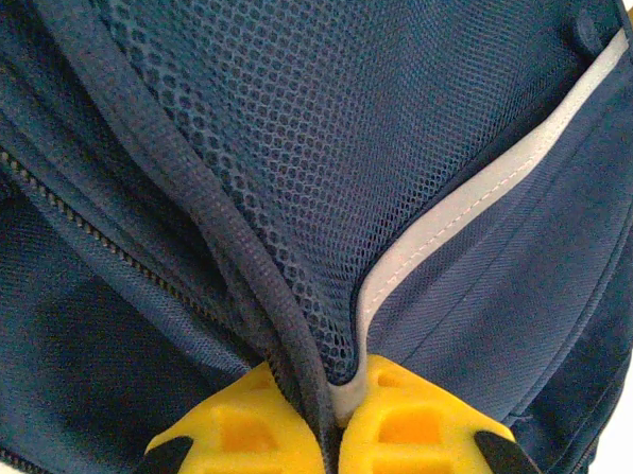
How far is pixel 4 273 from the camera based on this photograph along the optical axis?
103 mm

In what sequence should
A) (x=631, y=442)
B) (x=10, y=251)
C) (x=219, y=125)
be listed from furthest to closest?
(x=631, y=442), (x=10, y=251), (x=219, y=125)

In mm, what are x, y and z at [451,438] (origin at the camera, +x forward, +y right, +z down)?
(62, 20, 30)

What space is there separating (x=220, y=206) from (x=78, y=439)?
0.090 meters

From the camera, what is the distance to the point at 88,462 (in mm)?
110

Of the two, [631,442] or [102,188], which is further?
[631,442]

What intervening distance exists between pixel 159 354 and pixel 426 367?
80 mm

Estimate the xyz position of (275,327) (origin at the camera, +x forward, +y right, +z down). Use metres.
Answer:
(0.068, -0.007, 0.015)

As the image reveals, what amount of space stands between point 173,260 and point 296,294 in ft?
0.086

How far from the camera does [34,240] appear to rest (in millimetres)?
104

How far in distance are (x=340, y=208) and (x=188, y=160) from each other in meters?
0.034

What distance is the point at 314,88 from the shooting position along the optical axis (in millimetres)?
78

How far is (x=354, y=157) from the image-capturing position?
0.284ft

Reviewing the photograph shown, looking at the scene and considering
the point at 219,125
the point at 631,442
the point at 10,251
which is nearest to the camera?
the point at 219,125

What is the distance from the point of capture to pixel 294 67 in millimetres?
75

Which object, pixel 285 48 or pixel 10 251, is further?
pixel 10 251

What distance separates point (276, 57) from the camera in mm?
73

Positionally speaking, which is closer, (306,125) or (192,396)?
(306,125)

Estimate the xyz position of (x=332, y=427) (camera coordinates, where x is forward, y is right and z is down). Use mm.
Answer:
(73, 3, 33)

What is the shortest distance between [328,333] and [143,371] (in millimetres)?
71

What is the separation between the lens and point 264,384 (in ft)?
0.267

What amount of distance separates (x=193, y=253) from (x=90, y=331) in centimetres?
5.3

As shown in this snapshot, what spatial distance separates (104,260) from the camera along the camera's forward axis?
0.273 feet
